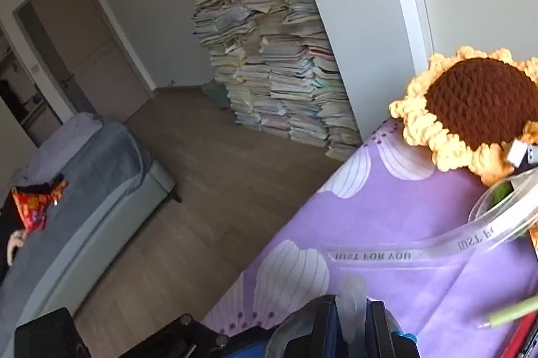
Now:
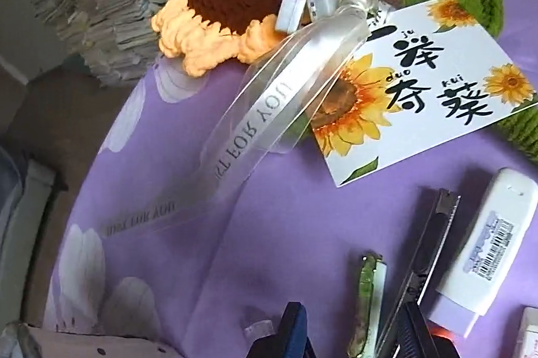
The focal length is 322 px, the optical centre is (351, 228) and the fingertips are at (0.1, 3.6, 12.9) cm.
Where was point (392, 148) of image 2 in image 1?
out of view
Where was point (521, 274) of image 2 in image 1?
out of view
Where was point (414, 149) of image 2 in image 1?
out of view
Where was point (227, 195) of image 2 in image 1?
[459, 260]
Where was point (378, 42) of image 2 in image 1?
out of view
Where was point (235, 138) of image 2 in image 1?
[485, 231]
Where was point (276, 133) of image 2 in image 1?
[509, 233]
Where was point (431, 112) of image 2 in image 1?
out of view
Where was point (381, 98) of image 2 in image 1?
out of view
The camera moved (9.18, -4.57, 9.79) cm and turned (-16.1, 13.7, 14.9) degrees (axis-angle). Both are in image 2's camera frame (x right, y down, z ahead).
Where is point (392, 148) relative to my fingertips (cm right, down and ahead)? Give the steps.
In image 1: out of view, so can't triangulate
Estimated depth ≈ 13.8 cm
Right of the camera = (x - centre x) · depth / focal length = (392 - 351) · 13.8 / 322 = 1.8 cm
Down from the camera = (y - centre y) · depth / focal length = (148 - 228) · 13.8 / 322 = -3.4 cm
Offset = (right, down, depth) - fingertips = (1.8, -3.4, 13.8) - (0.1, 3.6, 12.9) = (1.7, -7.0, 0.9) cm
Between the fingers? no
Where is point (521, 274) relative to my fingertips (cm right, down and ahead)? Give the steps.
In image 1: out of view, so can't triangulate
Estimated depth ≈ 13.6 cm
Right of the camera ≈ 8.0 cm
Down from the camera ≈ 2.2 cm
Offset = (right, down, depth) - fingertips = (8.0, 2.2, 13.6) - (0.1, 3.6, 12.9) = (7.9, -1.4, 0.7) cm
Between the fingers? no
